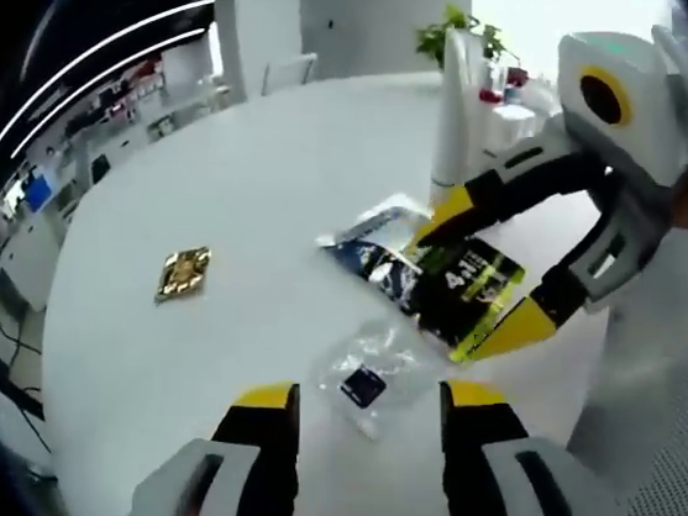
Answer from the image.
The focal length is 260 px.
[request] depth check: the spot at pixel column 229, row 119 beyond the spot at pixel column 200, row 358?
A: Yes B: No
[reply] A
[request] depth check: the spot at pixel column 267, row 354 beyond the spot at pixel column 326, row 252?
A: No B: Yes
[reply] A
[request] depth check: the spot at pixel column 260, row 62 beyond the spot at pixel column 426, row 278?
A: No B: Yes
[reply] B
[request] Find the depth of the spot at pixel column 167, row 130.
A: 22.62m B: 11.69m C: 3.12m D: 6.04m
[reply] C
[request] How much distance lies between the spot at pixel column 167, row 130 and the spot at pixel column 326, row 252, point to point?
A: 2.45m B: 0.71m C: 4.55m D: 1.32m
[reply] C
